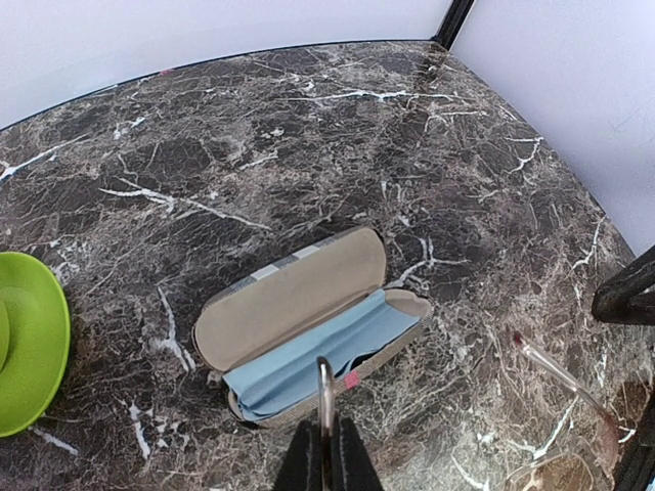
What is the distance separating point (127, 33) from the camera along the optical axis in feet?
1.104

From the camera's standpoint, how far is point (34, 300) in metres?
0.215

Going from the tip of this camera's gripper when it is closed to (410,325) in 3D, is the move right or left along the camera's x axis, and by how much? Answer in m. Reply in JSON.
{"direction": "right", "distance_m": 0.060}

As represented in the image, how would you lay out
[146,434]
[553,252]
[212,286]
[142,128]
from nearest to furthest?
[146,434] → [212,286] → [142,128] → [553,252]

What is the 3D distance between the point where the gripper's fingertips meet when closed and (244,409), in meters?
0.126

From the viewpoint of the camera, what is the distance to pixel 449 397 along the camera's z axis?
0.255 metres

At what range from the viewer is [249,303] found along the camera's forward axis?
222 millimetres

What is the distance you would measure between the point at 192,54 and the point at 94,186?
0.829ft

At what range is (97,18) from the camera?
296 millimetres

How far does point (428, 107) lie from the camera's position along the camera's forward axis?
45.8cm

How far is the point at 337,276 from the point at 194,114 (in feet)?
0.818

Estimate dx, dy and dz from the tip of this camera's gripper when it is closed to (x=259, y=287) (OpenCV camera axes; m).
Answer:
(-0.041, -0.028, 0.130)

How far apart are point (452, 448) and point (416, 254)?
17.7 cm

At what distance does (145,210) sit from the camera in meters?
0.285

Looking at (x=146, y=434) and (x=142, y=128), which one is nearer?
(x=146, y=434)

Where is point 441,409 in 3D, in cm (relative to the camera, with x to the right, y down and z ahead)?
(9.8, 13.0, 24.9)

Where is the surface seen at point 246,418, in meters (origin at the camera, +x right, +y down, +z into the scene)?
(-0.042, 0.099, 0.183)

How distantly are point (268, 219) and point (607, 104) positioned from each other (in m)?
0.602

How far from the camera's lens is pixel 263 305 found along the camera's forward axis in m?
0.230

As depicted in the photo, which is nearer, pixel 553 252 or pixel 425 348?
pixel 425 348

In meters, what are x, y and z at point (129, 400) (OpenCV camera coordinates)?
(-0.133, 0.108, 0.207)

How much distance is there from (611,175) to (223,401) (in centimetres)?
68.5

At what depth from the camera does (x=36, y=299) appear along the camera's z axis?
215mm

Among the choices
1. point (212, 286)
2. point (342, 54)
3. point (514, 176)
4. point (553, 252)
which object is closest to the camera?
point (212, 286)

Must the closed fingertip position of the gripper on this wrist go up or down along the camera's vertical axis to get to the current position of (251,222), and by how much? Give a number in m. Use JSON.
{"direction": "up", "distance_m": 0.075}
